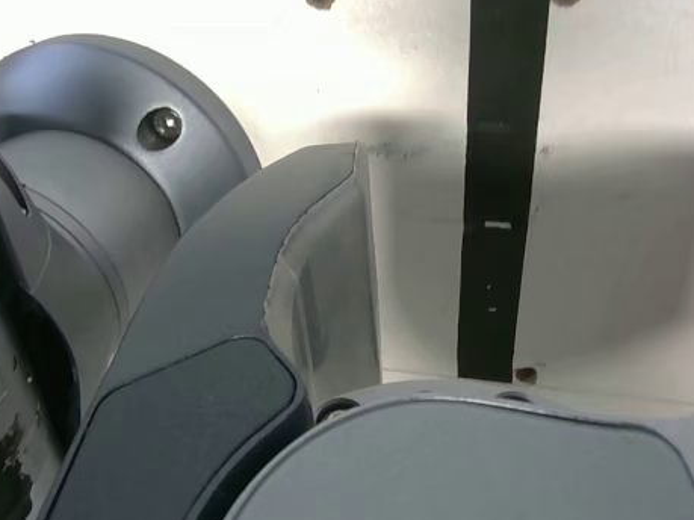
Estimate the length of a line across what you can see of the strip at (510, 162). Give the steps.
Real size ≈ 2.0 cm
Edges: (465, 159), (535, 165)
Apparent size = sqrt((535 - 465)^2 + (165 - 159)^2) = 70 px
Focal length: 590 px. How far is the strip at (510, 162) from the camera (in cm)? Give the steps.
Depth = focal length * real size / apparent size = 590 * 2.0 / 70 = 16.9 cm
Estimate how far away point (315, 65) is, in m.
0.17
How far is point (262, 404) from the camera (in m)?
0.07
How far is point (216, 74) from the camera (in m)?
0.18
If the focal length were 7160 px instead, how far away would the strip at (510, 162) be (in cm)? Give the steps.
Depth = focal length * real size / apparent size = 7160 * 2.0 / 70 = 204.6 cm
